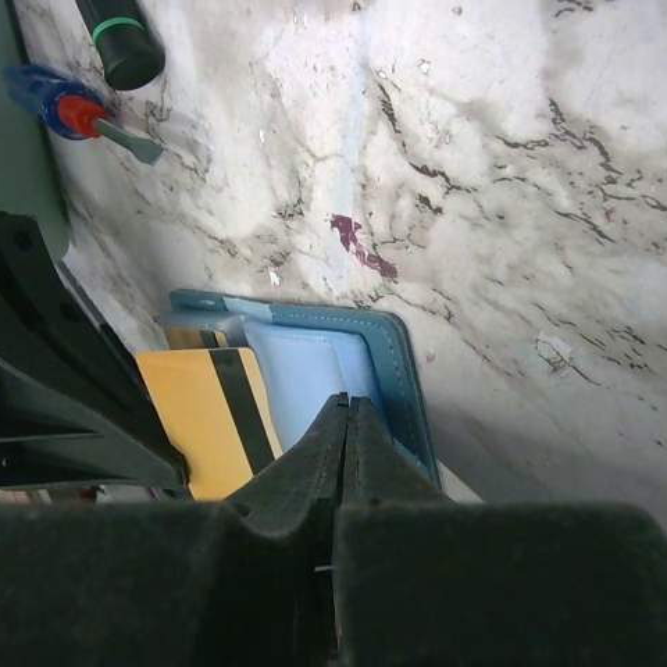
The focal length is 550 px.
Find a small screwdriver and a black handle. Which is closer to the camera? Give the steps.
Small screwdriver: pixel (52, 96), depth ≈ 22.9 cm
Black handle: pixel (131, 56), depth ≈ 16.9 cm
Depths: 16.9 < 22.9
Closer to the camera: black handle
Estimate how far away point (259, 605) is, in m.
0.050
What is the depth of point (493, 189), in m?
0.098
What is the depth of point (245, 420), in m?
0.199
